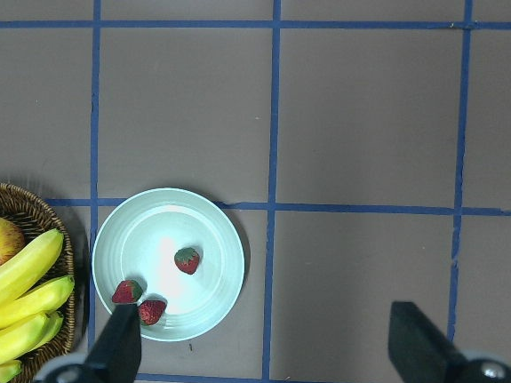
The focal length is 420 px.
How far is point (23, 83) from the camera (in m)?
0.552
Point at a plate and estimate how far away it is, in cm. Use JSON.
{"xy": [164, 218], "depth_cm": 54.3}
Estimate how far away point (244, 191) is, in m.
0.543
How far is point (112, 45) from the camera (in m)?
0.544
